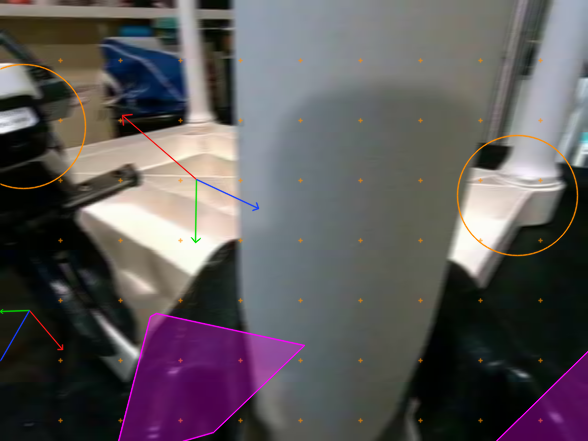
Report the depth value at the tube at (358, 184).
Approx. 5.1 centimeters.

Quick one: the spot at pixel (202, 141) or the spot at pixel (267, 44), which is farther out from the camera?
The spot at pixel (202, 141).

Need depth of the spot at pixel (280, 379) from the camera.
Approx. 6.8 centimeters.

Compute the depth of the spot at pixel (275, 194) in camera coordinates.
Approx. 5.5 centimeters.

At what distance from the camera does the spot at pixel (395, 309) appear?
Approx. 6.1 centimeters.

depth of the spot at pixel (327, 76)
Approx. 4.6 centimeters.

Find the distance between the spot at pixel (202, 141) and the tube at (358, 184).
Approx. 52.4 centimeters.

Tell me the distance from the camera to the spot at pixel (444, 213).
Approx. 5.6 centimeters.

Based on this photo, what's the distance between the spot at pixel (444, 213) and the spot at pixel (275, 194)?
Approx. 2.6 centimeters.

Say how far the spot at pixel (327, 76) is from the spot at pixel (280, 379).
Approx. 5.3 centimeters.

